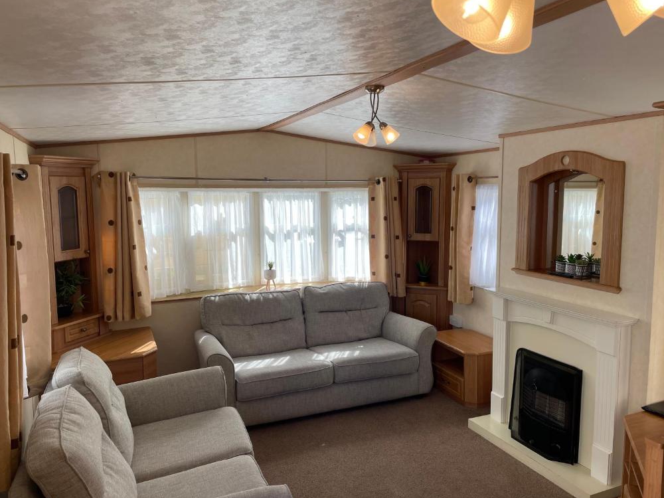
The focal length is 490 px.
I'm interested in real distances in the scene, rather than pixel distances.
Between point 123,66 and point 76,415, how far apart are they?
1477mm

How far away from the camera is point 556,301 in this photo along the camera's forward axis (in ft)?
11.0

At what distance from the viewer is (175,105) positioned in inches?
121

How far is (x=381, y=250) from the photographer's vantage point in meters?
5.27

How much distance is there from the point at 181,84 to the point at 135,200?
7.01 feet

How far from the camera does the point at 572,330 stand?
3207 mm

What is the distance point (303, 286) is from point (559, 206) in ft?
8.82

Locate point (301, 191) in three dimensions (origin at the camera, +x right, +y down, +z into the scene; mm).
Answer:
(-325, -606, 5214)

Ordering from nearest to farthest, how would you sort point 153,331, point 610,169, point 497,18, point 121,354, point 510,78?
point 497,18 < point 510,78 < point 610,169 < point 121,354 < point 153,331

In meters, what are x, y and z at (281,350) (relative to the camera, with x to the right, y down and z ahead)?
(-0.46, 0.94, 4.53)

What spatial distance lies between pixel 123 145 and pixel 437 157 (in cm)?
321

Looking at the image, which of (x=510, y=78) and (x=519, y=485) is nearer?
(x=510, y=78)

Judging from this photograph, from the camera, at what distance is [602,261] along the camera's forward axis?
303cm

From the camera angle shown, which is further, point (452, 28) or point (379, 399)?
point (379, 399)

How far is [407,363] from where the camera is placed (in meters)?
4.34

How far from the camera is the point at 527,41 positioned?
35.3 inches

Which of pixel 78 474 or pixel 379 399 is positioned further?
pixel 379 399

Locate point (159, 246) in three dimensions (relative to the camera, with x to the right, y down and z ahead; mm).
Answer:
(-1624, -22, 4642)

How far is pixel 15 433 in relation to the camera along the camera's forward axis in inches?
82.5

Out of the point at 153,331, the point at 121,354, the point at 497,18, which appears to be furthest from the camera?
the point at 153,331

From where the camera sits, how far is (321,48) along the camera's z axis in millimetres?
2097

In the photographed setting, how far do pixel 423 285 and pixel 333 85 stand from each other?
2.95m

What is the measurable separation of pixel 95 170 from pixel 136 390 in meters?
2.22
